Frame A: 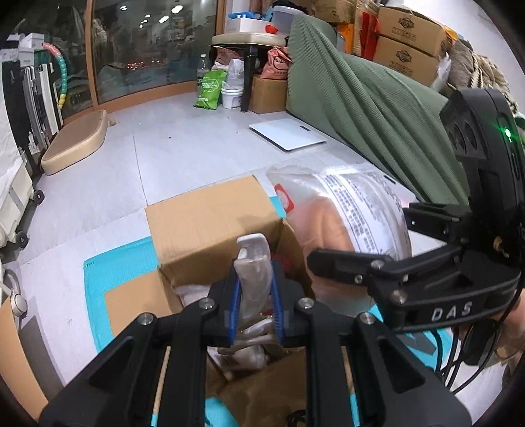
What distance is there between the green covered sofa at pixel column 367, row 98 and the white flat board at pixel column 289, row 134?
369mm

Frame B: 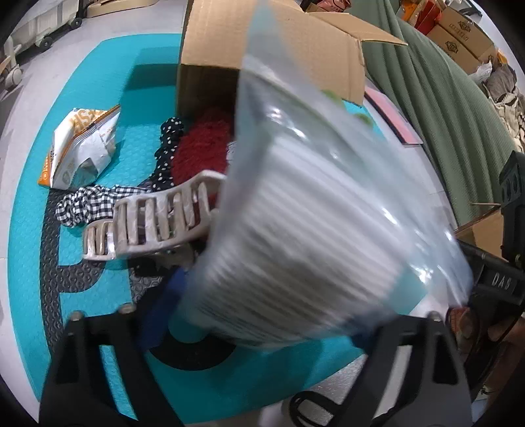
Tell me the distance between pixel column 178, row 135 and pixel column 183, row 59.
73mm

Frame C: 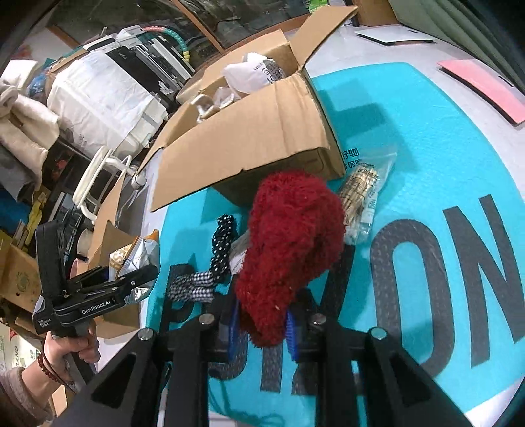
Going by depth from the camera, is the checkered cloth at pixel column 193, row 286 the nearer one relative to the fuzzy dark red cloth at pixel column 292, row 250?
No

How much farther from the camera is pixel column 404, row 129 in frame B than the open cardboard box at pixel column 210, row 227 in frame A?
214mm

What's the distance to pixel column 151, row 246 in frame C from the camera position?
235mm

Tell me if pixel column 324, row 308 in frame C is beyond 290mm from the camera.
No

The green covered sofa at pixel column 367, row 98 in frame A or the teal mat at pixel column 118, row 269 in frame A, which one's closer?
The teal mat

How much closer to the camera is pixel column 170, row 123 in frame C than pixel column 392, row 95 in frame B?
371mm

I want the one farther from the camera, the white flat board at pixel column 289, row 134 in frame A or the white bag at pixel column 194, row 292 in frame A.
The white flat board

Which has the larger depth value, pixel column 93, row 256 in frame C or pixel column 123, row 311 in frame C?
Pixel column 93, row 256 in frame C

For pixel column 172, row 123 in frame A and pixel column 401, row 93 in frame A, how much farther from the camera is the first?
338mm

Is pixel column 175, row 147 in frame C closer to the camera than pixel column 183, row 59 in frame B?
No

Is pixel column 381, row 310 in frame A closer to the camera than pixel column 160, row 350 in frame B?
Yes

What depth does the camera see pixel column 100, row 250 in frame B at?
102mm

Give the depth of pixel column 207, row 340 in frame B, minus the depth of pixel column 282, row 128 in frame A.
-693mm

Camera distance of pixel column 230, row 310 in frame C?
86mm

